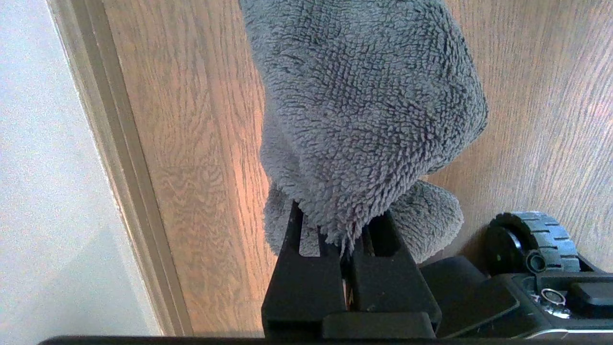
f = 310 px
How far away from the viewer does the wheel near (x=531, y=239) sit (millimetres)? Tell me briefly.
The estimated depth of the wheel near (x=531, y=239) from the camera is 442 mm.
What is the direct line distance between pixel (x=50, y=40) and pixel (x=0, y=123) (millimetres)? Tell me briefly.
The 3D distance between pixel (x=50, y=40) and pixel (x=0, y=123) comes to 116 mm.
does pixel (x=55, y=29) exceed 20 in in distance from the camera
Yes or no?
no
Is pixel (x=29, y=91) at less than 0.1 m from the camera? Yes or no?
no
